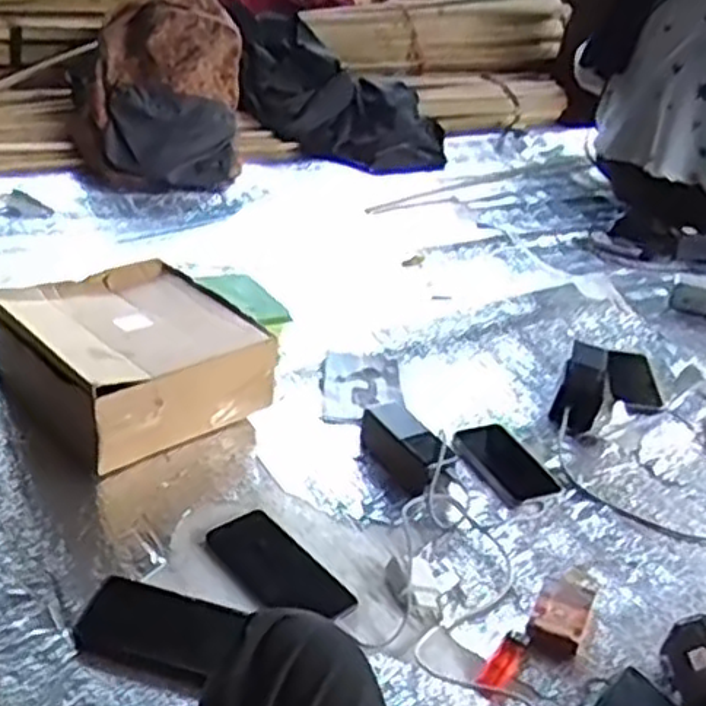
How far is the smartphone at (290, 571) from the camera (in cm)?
86.3
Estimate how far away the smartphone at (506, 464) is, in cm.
106.8
